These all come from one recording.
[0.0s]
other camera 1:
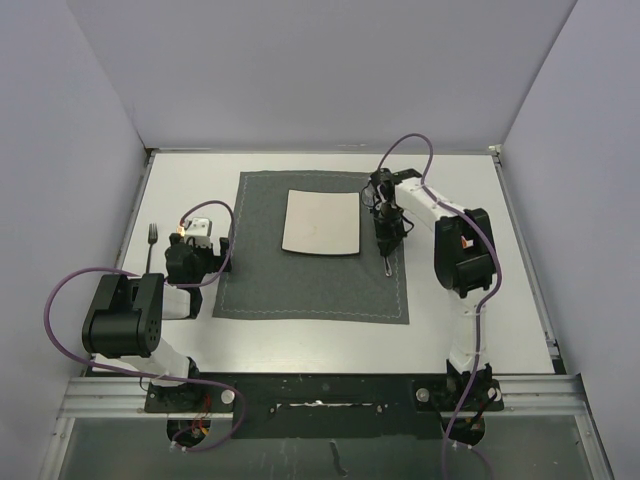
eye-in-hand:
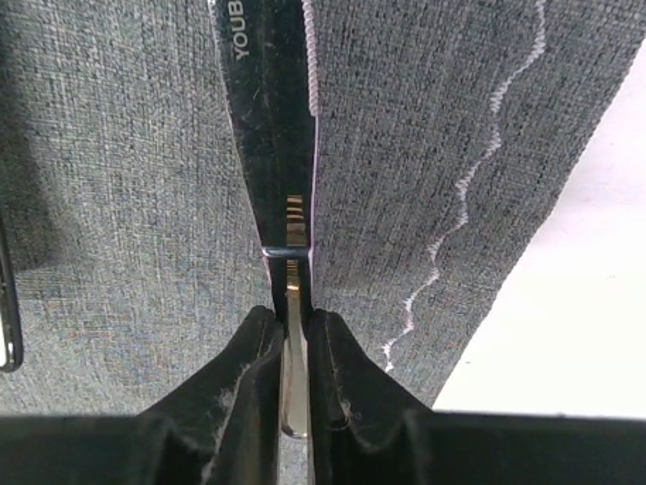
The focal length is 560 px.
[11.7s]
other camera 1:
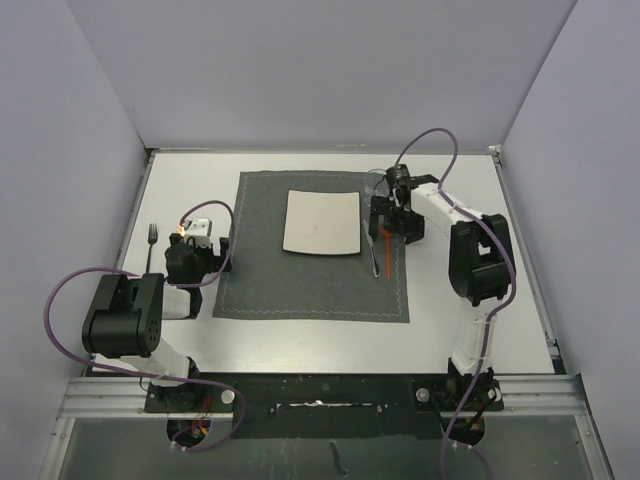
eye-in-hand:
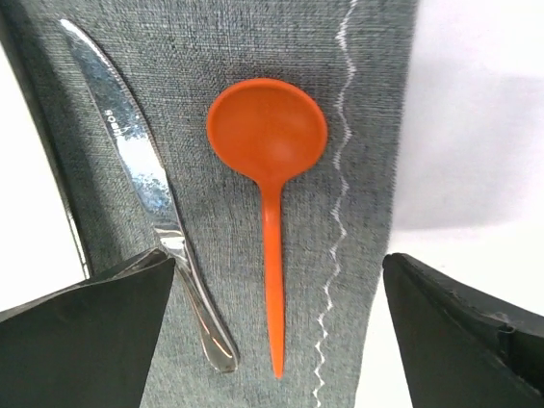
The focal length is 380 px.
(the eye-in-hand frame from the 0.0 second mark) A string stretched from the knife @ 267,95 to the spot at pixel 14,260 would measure 9 centimeters.
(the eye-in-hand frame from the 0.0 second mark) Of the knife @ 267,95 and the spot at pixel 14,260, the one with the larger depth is the spot at pixel 14,260.
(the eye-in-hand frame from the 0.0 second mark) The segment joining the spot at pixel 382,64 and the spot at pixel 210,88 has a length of 3 centimeters.
